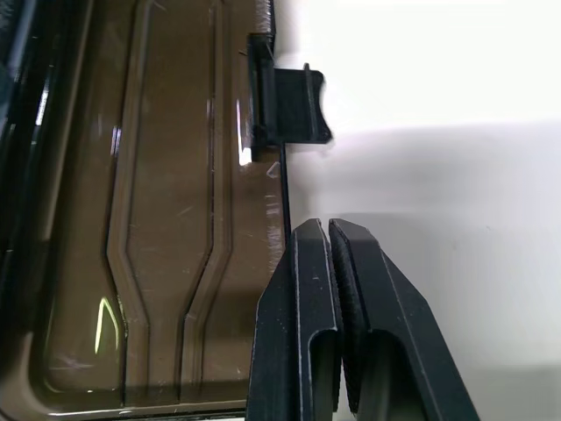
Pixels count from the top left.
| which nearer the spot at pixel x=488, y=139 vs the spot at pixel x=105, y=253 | The spot at pixel x=105, y=253. |
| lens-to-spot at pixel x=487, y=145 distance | 12.8cm. |
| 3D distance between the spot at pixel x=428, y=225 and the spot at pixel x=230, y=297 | 6.8cm. |
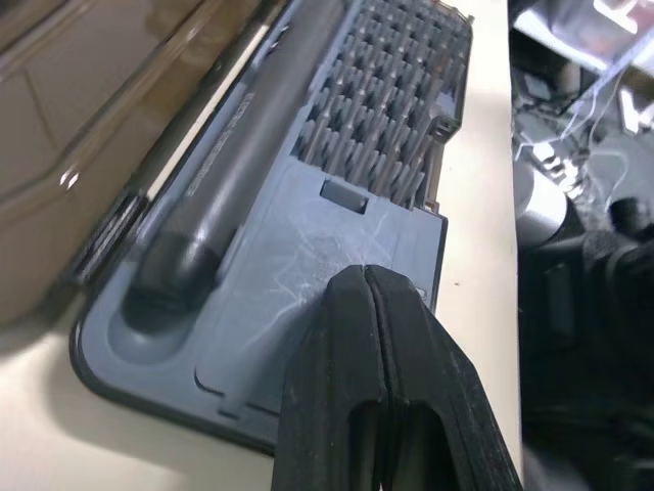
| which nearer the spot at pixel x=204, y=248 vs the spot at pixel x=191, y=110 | The spot at pixel x=204, y=248. |
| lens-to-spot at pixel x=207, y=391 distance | 8.3cm. |
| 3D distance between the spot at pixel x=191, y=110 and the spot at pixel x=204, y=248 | 6.2cm. |
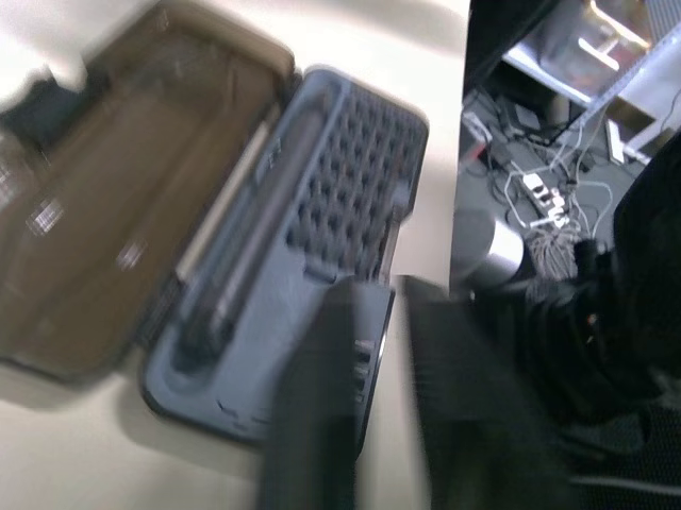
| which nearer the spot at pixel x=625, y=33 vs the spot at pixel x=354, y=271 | The spot at pixel x=354, y=271. |
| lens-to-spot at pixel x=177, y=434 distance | 14.2cm. |
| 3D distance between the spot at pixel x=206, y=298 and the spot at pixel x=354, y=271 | 6.3cm. |
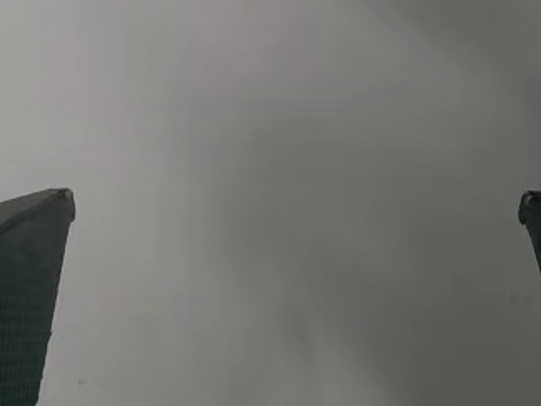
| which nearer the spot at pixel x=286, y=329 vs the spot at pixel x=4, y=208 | The spot at pixel x=4, y=208. |
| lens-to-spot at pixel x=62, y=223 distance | 9.6cm. |
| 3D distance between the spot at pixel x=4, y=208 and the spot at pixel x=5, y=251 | 1.4cm. |
